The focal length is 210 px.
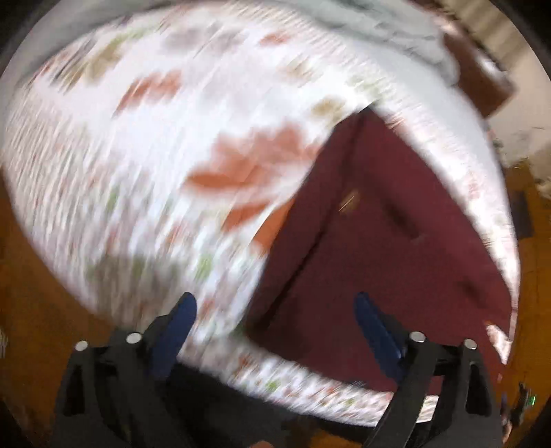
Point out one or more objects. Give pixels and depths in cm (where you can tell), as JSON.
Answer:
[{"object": "dark wooden headboard", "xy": [479, 76]}, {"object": "white floral quilt", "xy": [138, 165], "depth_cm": 14.1}, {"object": "crumpled grey blanket", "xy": [389, 38]}, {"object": "small brass button", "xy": [349, 200], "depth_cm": 20.0}]

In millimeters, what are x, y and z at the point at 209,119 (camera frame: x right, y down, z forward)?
(-63, -110, 173)

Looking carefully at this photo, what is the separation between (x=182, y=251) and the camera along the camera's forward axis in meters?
0.143

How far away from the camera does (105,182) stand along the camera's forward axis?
0.130 meters

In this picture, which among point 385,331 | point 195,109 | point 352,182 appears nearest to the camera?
point 385,331

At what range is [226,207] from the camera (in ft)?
0.524

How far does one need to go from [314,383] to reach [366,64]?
66.3cm

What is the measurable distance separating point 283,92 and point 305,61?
0.139m

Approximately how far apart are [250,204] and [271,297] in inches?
2.97

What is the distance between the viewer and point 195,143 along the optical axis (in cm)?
16.2

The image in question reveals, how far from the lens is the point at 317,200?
189 mm

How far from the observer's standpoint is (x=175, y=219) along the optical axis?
0.144m

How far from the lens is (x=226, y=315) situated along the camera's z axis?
5.74 inches

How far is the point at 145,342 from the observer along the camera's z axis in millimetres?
54

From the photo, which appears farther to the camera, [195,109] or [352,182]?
[352,182]

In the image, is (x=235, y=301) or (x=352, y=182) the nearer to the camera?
(x=235, y=301)

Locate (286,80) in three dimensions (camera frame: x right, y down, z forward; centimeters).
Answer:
(1.5, -21.3, 23.5)
